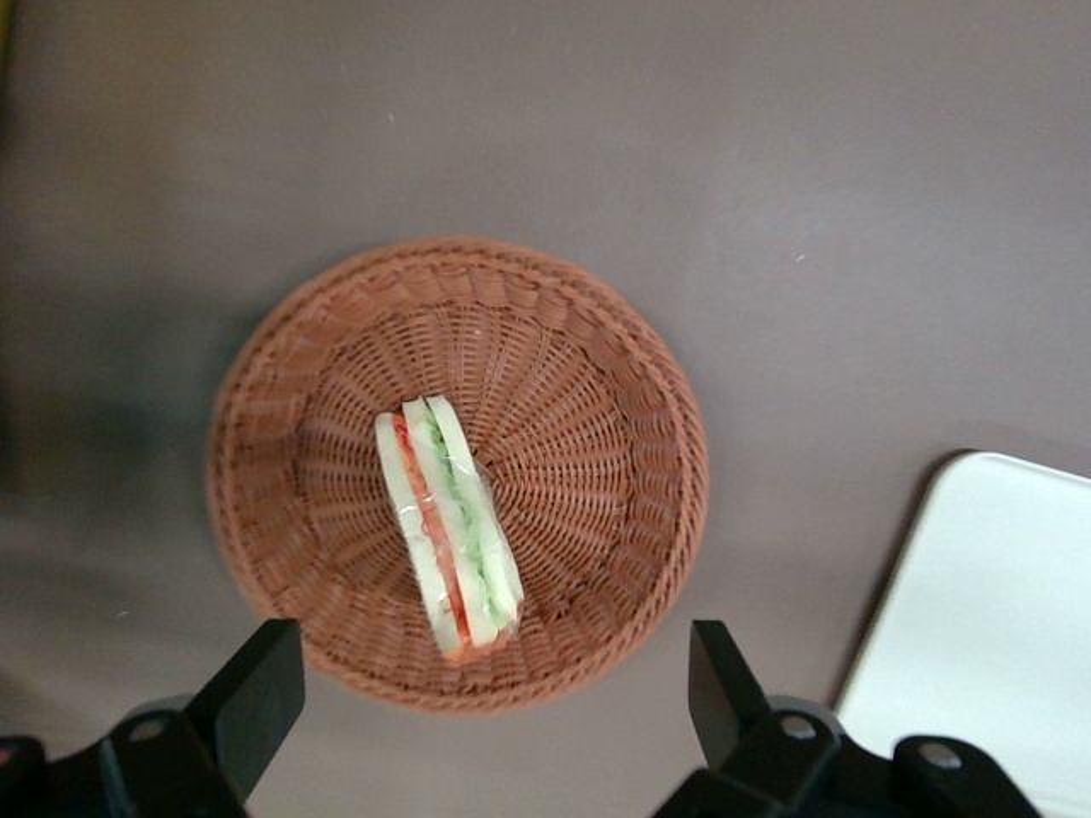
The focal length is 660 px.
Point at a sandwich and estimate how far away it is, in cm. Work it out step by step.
Location: (461, 553)
Edges: (411, 401), (491, 651)
Size in pixels = √((491 − 411)² + (651 − 401)²) = 262 px
Real size ≈ 15.2 cm
Depth = focal length × real size / size in pixels = 660 × 15.2 / 262 = 38.3 cm
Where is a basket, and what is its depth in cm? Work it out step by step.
Location: (573, 401)
Edges: (285, 300), (633, 649)
Size in pixels = √((633 − 285)² + (649 − 300)²) = 493 px
Real size ≈ 29.1 cm
Depth = focal length × real size / size in pixels = 660 × 29.1 / 493 = 39.0 cm
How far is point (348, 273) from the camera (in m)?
0.368
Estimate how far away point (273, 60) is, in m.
0.382
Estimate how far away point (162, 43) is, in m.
0.378
